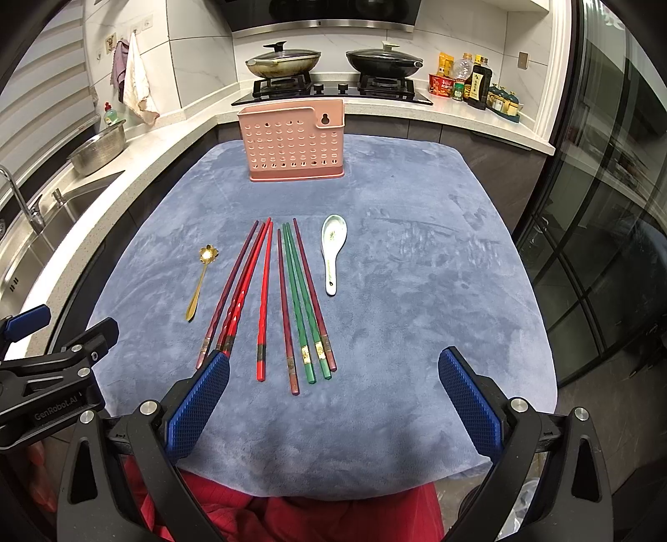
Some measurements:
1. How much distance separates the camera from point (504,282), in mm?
about 309 millimeters
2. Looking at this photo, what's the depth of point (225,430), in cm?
about 20.6 centimeters
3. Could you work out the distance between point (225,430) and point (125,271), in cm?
about 32.5 centimeters
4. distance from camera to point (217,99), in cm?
about 86.7 centimeters
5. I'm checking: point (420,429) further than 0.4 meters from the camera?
no
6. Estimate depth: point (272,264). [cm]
about 33.5 centimeters
